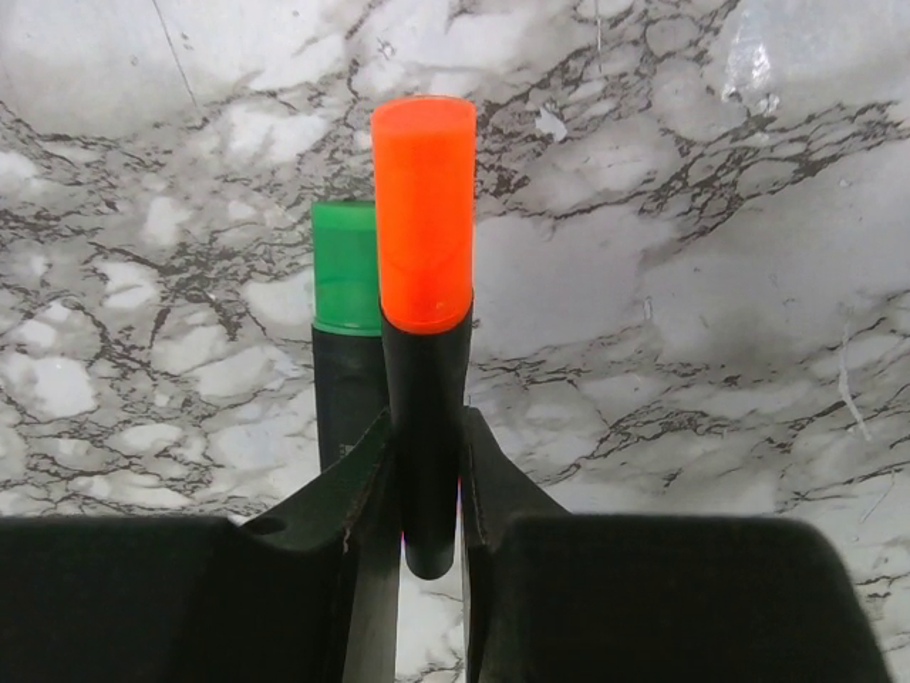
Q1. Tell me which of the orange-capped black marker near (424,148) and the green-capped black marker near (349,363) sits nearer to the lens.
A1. The orange-capped black marker

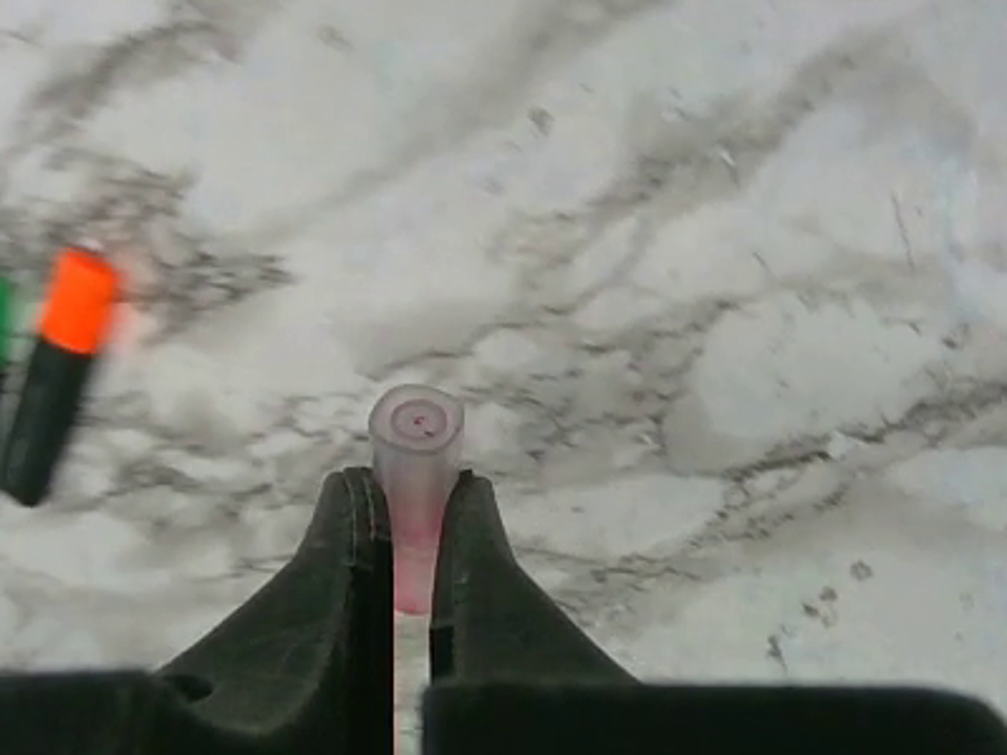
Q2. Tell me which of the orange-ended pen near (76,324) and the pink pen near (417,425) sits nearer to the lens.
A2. The pink pen

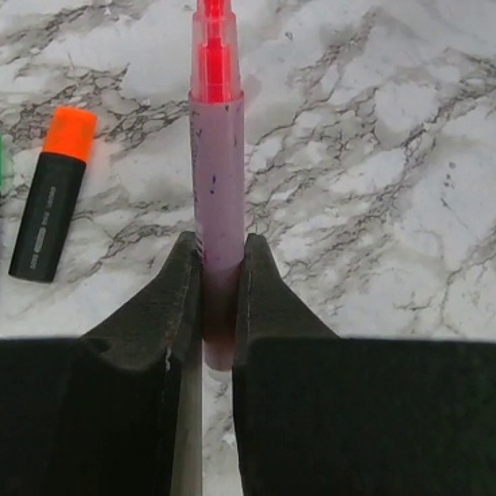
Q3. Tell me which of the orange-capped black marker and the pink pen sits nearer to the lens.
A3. The pink pen

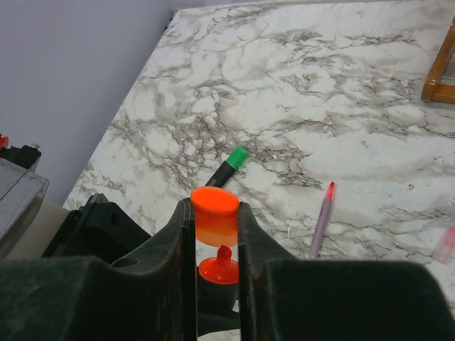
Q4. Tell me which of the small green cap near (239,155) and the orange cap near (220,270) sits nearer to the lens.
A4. The orange cap

